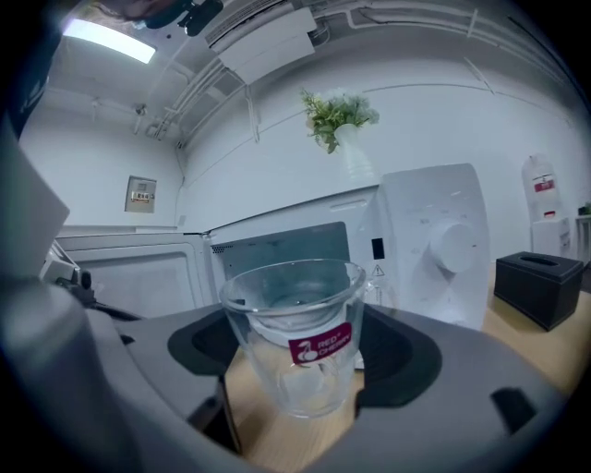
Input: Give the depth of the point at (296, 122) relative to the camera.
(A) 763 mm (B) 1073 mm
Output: B
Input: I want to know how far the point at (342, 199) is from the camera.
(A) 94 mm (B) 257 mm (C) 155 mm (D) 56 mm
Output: C
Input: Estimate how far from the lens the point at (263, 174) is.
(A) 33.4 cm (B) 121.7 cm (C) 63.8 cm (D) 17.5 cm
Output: B
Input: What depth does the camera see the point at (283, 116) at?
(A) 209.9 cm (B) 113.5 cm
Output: B
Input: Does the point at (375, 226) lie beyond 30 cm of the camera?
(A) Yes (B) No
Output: B
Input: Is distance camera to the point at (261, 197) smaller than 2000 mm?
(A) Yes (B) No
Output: A
